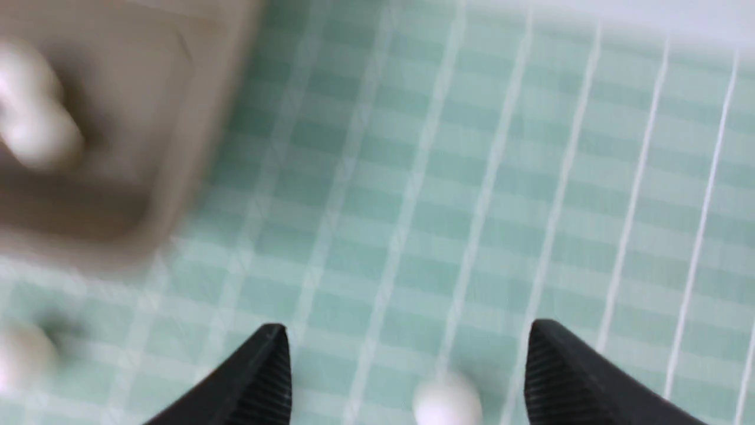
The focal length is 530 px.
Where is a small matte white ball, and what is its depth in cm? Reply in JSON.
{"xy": [446, 402], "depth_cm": 34.4}
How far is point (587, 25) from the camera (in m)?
0.37
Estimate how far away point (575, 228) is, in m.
0.36
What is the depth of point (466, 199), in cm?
36.2
